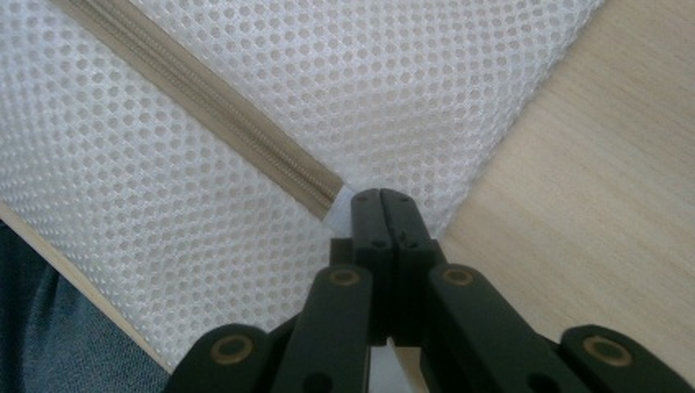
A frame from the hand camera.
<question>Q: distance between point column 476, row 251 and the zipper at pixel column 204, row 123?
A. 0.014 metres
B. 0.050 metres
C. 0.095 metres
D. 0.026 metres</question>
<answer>C.</answer>
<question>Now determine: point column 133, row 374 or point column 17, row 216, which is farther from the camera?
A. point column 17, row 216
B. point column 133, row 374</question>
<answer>B.</answer>
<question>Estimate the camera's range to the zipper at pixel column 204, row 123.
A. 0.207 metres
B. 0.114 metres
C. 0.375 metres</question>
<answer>B.</answer>
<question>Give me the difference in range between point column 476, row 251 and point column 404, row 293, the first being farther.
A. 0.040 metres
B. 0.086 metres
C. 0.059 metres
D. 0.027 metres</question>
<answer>A.</answer>
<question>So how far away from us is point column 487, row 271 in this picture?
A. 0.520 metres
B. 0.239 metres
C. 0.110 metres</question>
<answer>C.</answer>
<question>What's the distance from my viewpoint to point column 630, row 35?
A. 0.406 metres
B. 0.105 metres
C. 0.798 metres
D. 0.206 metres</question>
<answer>B.</answer>
